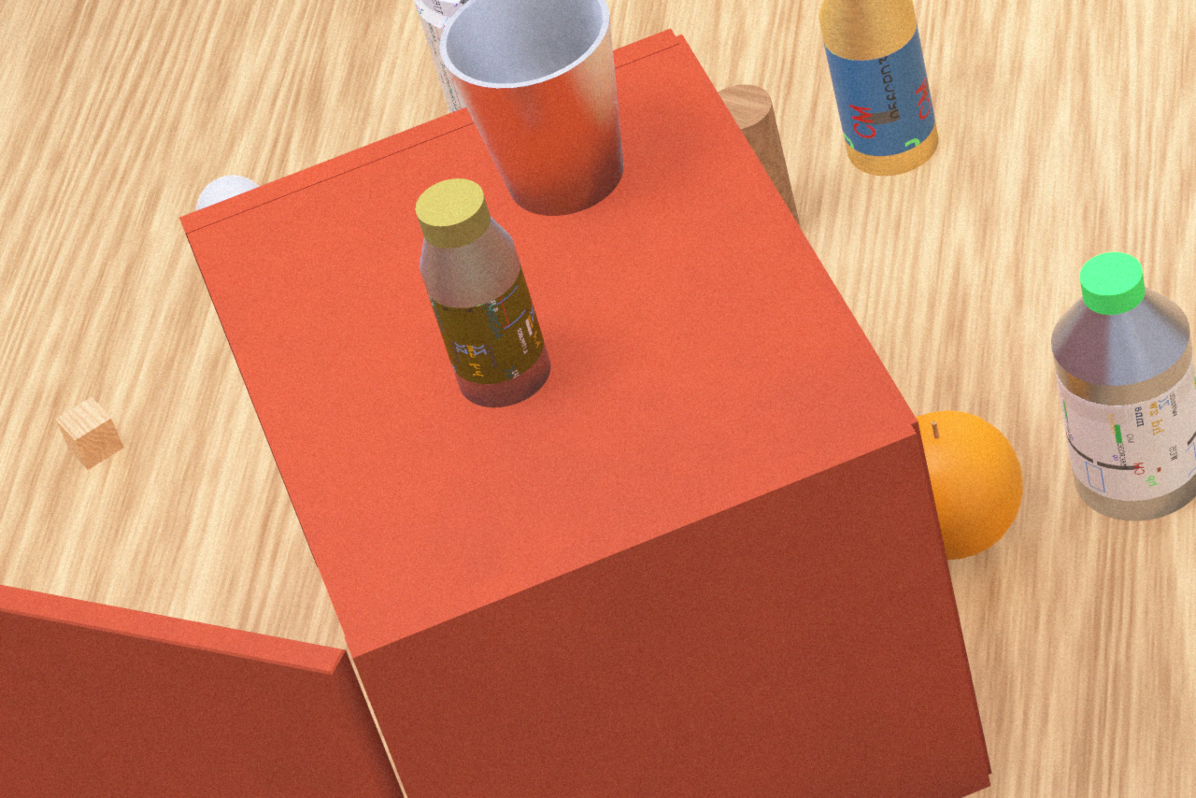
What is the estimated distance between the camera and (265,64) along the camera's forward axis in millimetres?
2180

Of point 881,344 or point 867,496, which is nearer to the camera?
point 867,496

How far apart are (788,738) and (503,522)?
0.18 m

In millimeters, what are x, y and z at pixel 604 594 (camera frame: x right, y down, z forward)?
(3, 83, 1505)

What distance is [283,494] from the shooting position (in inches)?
75.15

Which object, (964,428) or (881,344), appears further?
(881,344)

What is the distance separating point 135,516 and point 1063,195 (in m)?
0.54

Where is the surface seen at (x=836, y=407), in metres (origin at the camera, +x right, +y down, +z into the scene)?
(0.103, 0.004, 1.525)

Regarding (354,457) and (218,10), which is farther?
(218,10)

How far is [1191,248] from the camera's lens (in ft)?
6.22

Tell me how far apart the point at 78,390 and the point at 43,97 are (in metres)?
0.28

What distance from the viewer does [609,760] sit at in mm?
1572

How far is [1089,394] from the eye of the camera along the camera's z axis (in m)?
1.71

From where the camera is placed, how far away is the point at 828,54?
1.95 metres

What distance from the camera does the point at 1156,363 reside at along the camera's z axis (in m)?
1.70

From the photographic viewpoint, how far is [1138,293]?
5.546ft

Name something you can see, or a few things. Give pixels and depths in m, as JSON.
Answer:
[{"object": "cup", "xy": [547, 117], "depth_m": 1.599}, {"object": "bottle", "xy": [479, 297], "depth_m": 1.523}]

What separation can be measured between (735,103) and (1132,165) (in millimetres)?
225
